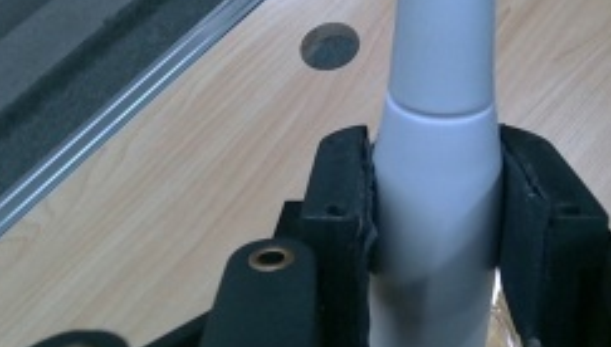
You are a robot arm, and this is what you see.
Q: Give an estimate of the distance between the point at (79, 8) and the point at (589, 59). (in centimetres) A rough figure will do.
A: Around 132 centimetres
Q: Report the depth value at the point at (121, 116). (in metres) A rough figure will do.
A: Around 1.24 metres
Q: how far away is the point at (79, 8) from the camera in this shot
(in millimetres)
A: Around 1408 millimetres
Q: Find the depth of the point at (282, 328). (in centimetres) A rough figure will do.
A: Around 6 centimetres
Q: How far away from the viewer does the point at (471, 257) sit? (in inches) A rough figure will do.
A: Around 4 inches
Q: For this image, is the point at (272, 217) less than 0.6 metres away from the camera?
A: Yes
